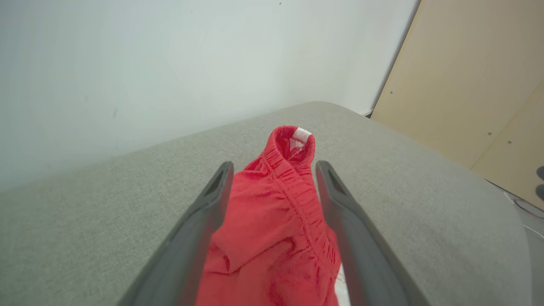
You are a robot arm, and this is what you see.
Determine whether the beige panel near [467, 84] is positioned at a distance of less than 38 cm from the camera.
No
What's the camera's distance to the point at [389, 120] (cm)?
108.6 cm
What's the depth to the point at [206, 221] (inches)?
2.9 in
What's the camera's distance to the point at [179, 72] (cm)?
40.1 cm
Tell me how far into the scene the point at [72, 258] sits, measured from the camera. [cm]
14.9 cm
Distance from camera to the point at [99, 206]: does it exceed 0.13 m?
Yes
